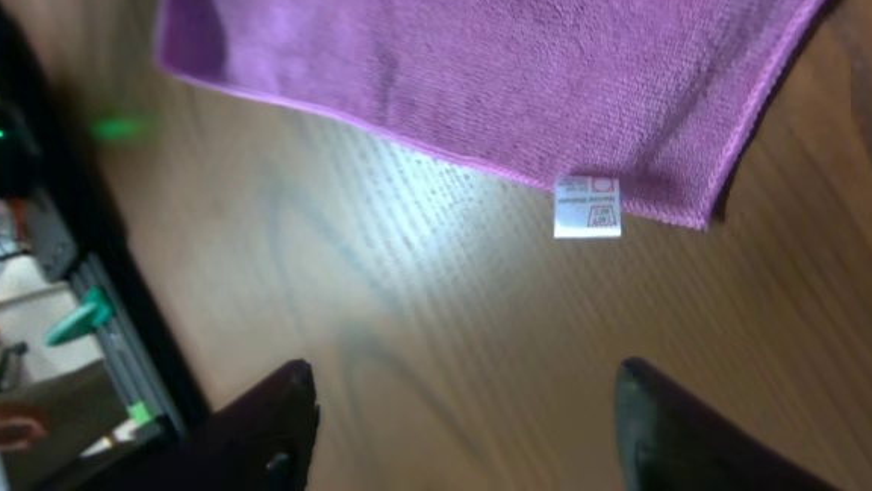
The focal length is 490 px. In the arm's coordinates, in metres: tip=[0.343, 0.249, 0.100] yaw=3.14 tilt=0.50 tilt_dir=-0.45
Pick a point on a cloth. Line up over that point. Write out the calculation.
Cloth: pixel (548, 61)
Going straight down, the gripper lands at: (587, 250)
Error right in the image ≈ -0.018 m
Error up in the image ≈ 0.071 m
Image right, in the arm's axes = (cos(yaw), sin(yaw)) = (cos(3.14), sin(3.14)) = (-1.000, 0.002)
Image up, in the arm's axes = (-sin(yaw), cos(yaw)) = (-0.002, -1.000)
Move = error right · image right + error up · image up = -0.018 · (-1.000, 0.002) + 0.071 · (-0.002, -1.000) = (0.018, -0.071) m
Target = tip + move = (0.343, 0.249) + (0.018, -0.071) = (0.361, 0.178) m
Length of the move = √(0.018² + (-0.071)²) = 0.073 m
Lined up to begin with (within 0.02 m)? 0.073 ≥ 0.02, so no
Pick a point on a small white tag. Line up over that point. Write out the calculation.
Small white tag: pixel (586, 194)
Going straight down, the gripper lands at: (587, 250)
Error right in the image ≈ 0.005 m
Error up in the image ≈ 0.027 m
Image right, in the arm's axes = (cos(yaw), sin(yaw)) = (cos(3.14), sin(3.14)) = (-1.000, 0.002)
Image up, in the arm's axes = (-sin(yaw), cos(yaw)) = (-0.002, -1.000)
Move = error right · image right + error up · image up = 0.005 · (-1.000, 0.002) + 0.027 · (-0.002, -1.000) = (-0.005, -0.027) m
Target = tip + move = (0.343, 0.249) + (-0.005, -0.027) = (0.338, 0.222) m
Length of the move = √((-0.005)² + (-0.027)²) = 0.027 m
Lined up to begin with (within 0.02 m)? 0.027 ≥ 0.02, so no
